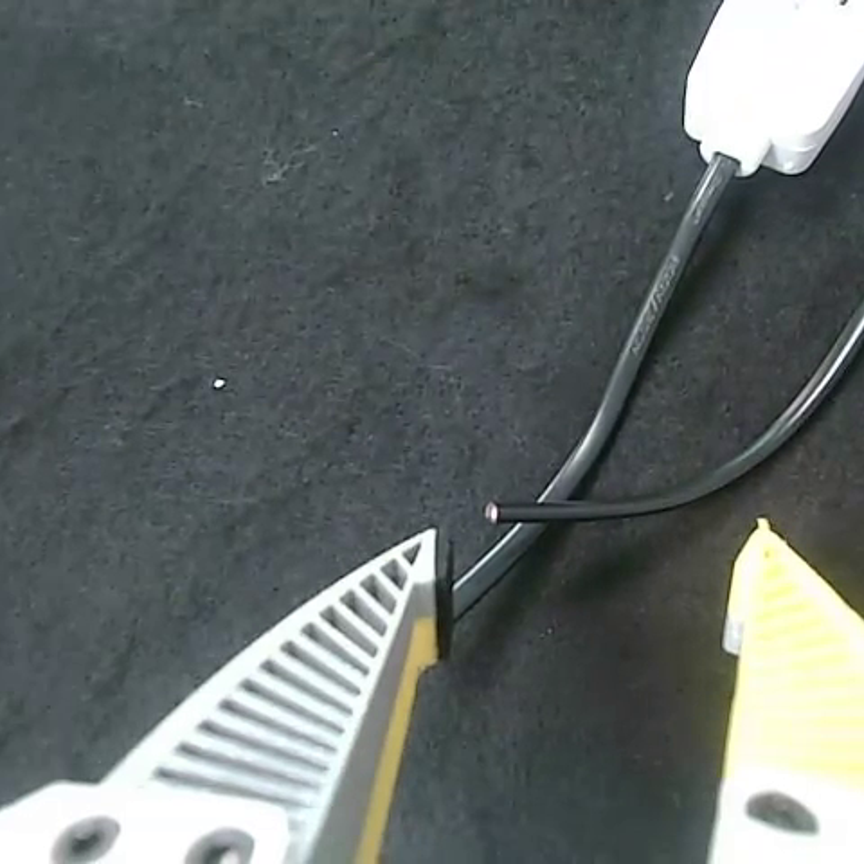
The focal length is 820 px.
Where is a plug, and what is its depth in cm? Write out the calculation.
Position in the image: (782, 67)
Opposite edges: (709, 32), (849, 102)
Size in the image = sqrt((849 - 709)**2 + (102 - 32)**2) = 157 px
Physical size ~ 3.0 cm
Distance from the camera = focal length * physical size / size in the image = 820 * 3.0 / 157 = 15.7 cm
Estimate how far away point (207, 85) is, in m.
0.196
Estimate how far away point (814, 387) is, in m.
0.153
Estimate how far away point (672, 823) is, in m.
0.141
